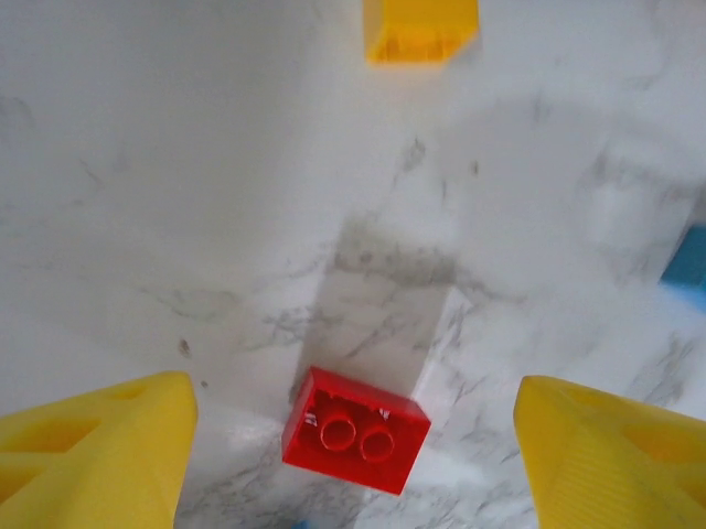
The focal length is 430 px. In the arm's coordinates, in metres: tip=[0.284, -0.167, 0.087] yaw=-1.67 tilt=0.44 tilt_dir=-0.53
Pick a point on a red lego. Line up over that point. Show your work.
Red lego: at (355, 430)
Going straight down, the gripper lands at: (318, 314)
Offset right in the image ≈ 0.012 m
Offset up in the image ≈ -0.040 m
Image right, in the arm's axes = (cos(yaw), sin(yaw)) = (cos(-1.67), sin(-1.67)) = (-0.099, -0.995)
Image up, in the arm's axes = (-sin(yaw), cos(yaw)) = (0.995, -0.099)
Move = offset right * image right + offset up * image up = 0.012 * (-0.099, -0.995) + (-0.040) * (0.995, -0.099) = (-0.041, -0.008) m
Goal = tip + move = (0.284, -0.167) + (-0.041, -0.008) = (0.243, -0.175) m
Length of the move = sqrt((-0.041)^2 + (-0.008)^2) = 0.042 m
Lined up already (within 0.02 m)? 0.042 >= 0.02, so no
